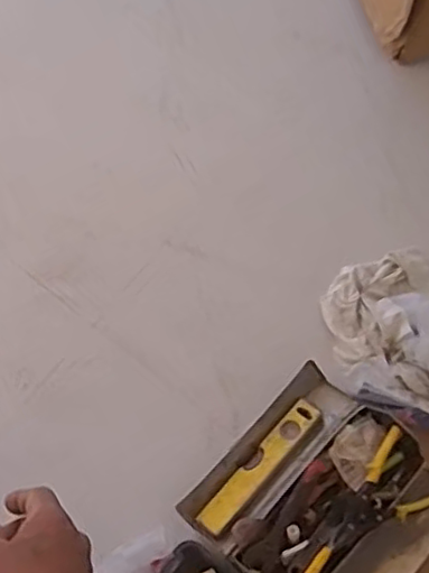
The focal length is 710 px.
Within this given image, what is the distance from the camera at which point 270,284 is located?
137.5cm

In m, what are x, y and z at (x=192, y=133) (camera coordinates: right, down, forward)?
(-0.049, -0.310, 1.456)

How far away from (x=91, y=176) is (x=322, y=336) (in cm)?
54.3

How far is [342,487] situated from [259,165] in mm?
653

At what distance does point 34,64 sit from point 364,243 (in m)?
0.759

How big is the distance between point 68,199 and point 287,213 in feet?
1.426

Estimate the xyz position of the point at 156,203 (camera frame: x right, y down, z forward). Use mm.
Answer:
(-118, -163, 1398)

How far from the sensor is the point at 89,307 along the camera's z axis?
1.315m

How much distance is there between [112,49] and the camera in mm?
1469

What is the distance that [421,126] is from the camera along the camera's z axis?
1.559 metres

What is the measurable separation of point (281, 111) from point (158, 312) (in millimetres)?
509

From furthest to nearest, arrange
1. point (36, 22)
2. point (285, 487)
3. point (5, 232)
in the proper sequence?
1. point (36, 22)
2. point (5, 232)
3. point (285, 487)

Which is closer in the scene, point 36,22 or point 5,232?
point 5,232

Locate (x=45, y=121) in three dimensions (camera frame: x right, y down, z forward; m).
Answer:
(-0.337, -0.325, 1.393)

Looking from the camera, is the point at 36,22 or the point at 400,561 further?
the point at 36,22

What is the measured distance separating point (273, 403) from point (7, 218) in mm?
612

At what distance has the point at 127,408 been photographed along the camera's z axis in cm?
126.4

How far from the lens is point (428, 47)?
1591 millimetres

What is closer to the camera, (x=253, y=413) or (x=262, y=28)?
(x=253, y=413)

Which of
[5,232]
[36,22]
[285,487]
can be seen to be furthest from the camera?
[36,22]

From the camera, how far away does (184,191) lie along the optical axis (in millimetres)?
1416

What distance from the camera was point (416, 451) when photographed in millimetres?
1263

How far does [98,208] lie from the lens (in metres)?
1.377
